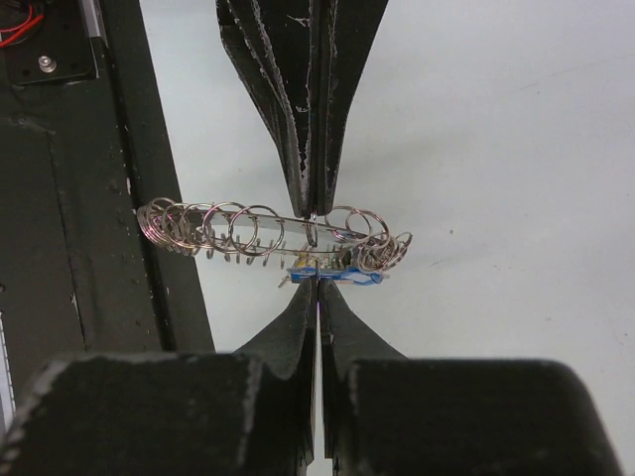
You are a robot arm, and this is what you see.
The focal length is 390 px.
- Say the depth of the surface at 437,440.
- It's 3.0 centimeters away.
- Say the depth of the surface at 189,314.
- Around 34.1 centimeters.
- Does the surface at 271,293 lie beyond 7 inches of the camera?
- yep
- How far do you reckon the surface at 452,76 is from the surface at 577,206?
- That's roughly 19.2 centimeters.
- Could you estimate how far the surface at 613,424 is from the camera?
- The surface at 613,424 sits about 38.0 centimeters away.
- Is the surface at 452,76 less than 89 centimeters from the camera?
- yep
